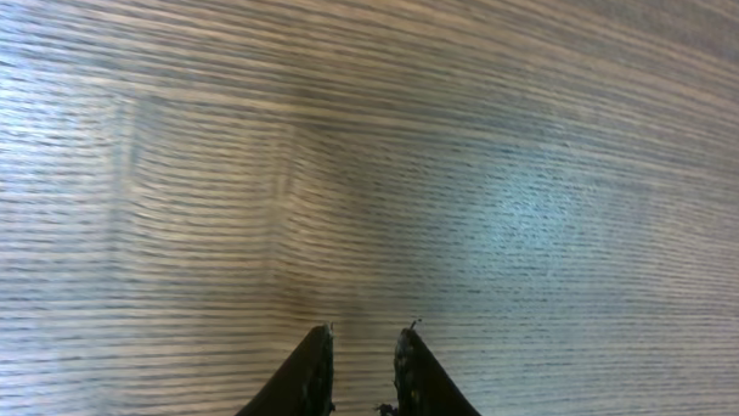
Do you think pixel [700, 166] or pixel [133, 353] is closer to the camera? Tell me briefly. Going with pixel [133, 353].
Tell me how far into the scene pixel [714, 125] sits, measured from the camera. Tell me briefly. I'd estimate 0.152 meters.
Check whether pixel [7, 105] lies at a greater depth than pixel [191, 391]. No.
